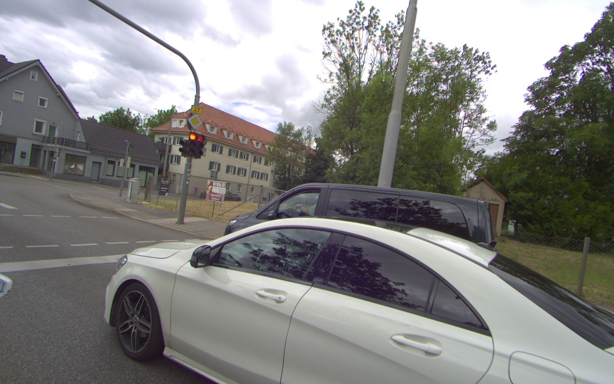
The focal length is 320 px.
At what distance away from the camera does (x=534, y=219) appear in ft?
66.4

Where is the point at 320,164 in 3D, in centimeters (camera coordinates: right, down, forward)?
(179, -497, 4537)

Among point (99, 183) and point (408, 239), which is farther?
point (99, 183)

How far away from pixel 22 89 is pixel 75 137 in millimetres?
6610

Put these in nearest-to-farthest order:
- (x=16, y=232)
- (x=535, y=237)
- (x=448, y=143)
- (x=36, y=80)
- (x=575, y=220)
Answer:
(x=16, y=232) < (x=448, y=143) < (x=575, y=220) < (x=535, y=237) < (x=36, y=80)

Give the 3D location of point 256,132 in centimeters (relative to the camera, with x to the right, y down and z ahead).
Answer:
(-1070, -1356, 6540)

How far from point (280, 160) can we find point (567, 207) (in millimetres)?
32073

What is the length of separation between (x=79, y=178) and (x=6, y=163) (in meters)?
6.71

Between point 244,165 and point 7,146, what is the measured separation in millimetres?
32033

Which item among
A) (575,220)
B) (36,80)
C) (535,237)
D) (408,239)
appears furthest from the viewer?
(36,80)

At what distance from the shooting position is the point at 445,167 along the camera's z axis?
40.7 ft

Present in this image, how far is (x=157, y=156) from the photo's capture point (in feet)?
147

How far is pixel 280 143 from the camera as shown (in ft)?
141

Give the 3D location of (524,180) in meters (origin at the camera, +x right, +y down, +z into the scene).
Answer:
(13.76, -1.23, 20.06)

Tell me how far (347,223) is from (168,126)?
56.7m

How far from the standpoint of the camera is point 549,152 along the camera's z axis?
2131cm

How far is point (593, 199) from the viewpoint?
21845 mm

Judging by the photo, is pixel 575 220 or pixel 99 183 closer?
pixel 575 220

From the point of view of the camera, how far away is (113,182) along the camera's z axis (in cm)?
3919

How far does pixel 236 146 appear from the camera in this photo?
182ft

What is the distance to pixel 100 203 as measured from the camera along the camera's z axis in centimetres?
1441

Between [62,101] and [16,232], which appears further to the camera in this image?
[62,101]

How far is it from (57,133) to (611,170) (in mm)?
51903
